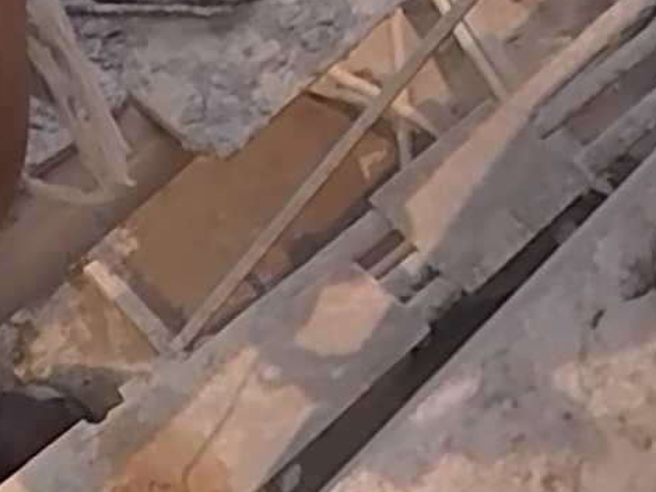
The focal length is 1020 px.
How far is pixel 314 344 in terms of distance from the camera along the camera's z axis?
2841mm

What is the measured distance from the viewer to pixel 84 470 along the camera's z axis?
8.245ft

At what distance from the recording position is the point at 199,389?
8.612 ft

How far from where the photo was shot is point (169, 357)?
274.5 centimetres

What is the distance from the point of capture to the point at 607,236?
161mm

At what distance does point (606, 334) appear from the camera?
0.543 ft

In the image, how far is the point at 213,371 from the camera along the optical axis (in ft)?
8.83

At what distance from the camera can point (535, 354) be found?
18.0 centimetres
